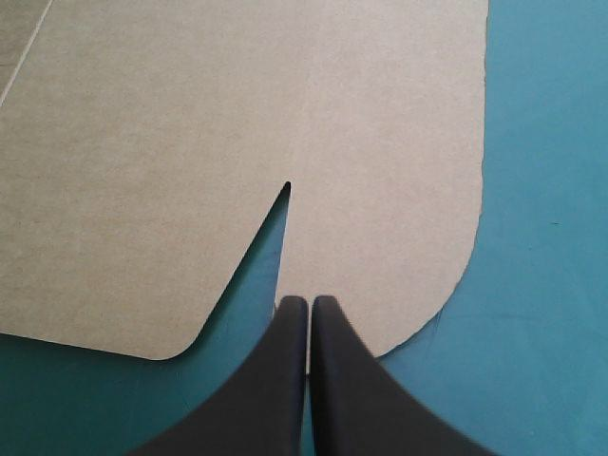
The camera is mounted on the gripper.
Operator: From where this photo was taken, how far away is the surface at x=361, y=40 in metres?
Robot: 0.281 m.
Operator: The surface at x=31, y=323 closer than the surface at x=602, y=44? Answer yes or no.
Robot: Yes.
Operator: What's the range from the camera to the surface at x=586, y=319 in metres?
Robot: 0.215 m.
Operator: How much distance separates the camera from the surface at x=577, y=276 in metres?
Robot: 0.223 m.
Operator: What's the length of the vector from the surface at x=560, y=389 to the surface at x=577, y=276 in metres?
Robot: 0.053 m.
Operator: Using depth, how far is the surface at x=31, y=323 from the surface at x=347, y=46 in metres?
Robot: 0.225 m.
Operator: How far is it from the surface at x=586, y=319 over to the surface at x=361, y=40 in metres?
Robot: 0.189 m.
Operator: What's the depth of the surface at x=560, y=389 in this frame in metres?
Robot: 0.204 m.
